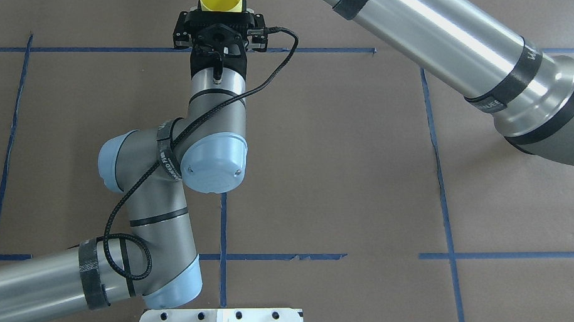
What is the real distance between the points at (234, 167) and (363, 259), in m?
0.397
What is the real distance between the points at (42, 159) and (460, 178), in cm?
77.4
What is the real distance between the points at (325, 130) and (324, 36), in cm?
20.6
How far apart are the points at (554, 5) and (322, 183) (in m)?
0.649
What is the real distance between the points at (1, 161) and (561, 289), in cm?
101.0
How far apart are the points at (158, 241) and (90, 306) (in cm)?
10.5
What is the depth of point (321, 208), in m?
0.788
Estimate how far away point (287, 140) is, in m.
0.830
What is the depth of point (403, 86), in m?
0.871
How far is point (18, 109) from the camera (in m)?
0.850
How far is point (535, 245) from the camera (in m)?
0.768
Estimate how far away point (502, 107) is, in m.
0.418
